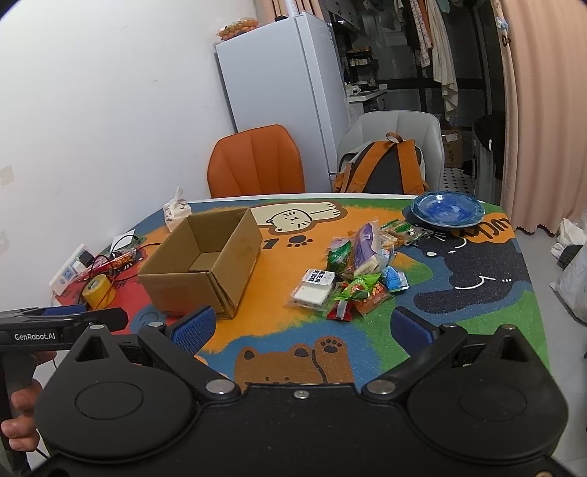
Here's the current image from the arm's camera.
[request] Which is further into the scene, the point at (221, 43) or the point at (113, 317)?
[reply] The point at (221, 43).
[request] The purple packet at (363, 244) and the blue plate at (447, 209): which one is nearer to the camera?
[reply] The purple packet.
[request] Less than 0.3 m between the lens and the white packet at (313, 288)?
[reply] No.
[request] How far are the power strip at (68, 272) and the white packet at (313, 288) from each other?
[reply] 0.764 m.
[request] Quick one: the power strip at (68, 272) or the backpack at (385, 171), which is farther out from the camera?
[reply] The backpack.
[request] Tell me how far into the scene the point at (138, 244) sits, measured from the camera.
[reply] 0.747 m.
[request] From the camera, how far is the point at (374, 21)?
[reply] 2.422 m.
